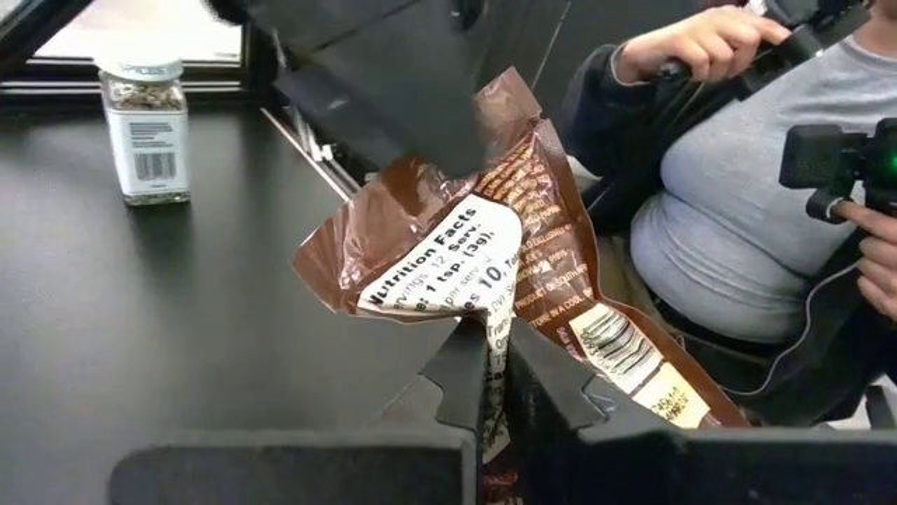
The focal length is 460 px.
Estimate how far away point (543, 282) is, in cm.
10.8
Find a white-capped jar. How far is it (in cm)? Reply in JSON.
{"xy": [145, 103], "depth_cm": 28.2}
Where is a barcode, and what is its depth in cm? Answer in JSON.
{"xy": [154, 163], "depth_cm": 30.7}
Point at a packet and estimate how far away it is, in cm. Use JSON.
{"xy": [440, 247], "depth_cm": 9.8}
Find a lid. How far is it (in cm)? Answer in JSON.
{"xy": [154, 65], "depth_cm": 27.6}
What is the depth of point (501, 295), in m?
0.093
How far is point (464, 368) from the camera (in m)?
0.076
